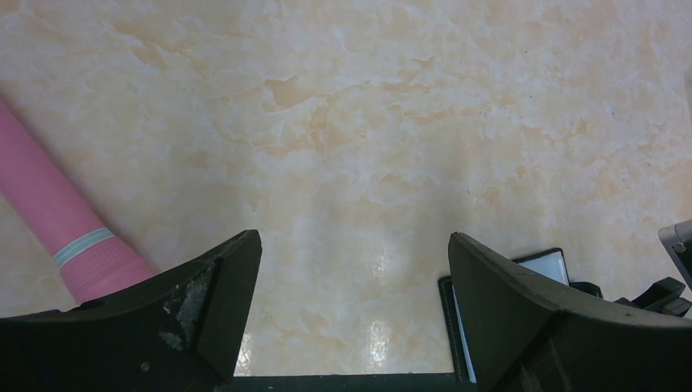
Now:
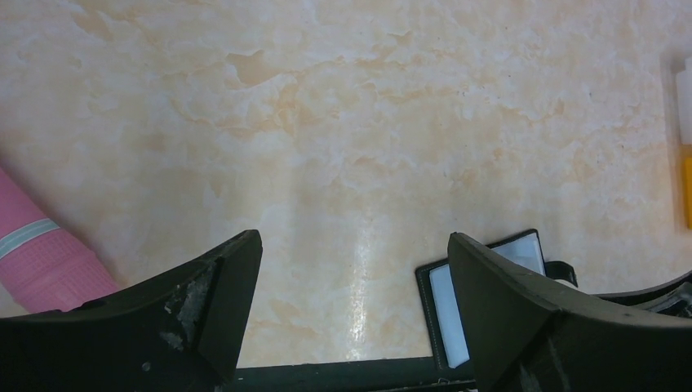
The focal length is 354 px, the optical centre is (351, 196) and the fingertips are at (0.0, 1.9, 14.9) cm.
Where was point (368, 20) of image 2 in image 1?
[394, 46]
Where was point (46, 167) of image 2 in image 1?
[105, 182]
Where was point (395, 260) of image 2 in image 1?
[421, 275]
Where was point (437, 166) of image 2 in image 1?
[461, 183]
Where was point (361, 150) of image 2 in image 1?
[387, 168]
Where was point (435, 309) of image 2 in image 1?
[457, 324]
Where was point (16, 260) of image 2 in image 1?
[79, 264]
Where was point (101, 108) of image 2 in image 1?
[153, 129]
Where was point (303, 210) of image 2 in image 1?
[332, 224]
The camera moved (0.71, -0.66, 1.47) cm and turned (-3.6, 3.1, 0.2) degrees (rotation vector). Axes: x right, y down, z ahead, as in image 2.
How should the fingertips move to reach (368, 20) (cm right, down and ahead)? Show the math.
In image 1: (394, 46)
Lens distortion: small
Without the rotation = (394, 46) rotated by (3.6, -3.1, -0.2) degrees = (375, 20)
Shift in x = 375 − 368 = 7 px, too small to triangulate
Depth ≈ 33.0 cm
Right of the camera = (x − centre x) × depth ÷ focal length = (368 − 351) × 33.0 ÷ 354 = 1.6 cm
Down from the camera = (y − centre y) × depth ÷ focal length = (20 − 196) × 33.0 ÷ 354 = -16.4 cm
Offset = (right, down, depth) − fingertips = (1.6, -16.4, 33.0) − (0.0, 1.9, 14.9) = (1.6, -18.3, 18.1) cm
Would the fingertips close on that exact spot? no
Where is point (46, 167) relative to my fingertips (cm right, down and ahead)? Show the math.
In image 1: (105, 182)
Lens distortion: small
Without the rotation = (105, 182) rotated by (3.6, -3.1, -0.2) degrees = (74, 160)
Shift in x = 74 − 46 = 28 px
Pixels from centre = 74 − 351 = -277 px
Depth = (focal length × move right − pixels from centre × move ahead) ÷ shift = (354 × 0.71 − (-277) × 1.47) ÷ 28 = (251.34 − (-407.19)) ÷ 28 = 658.53 ÷ 28 = 23.5 cm
Right of the camera ≈ -20.6 cm
Down from the camera ≈ -2.0 cm
Offset = (right, down, depth) − fingertips = (-20.6, -2.0, 23.5) − (0.0, 1.9, 14.9) = (-20.6, -3.9, 8.6) cm
Would the fingertips close on that exact spot? no
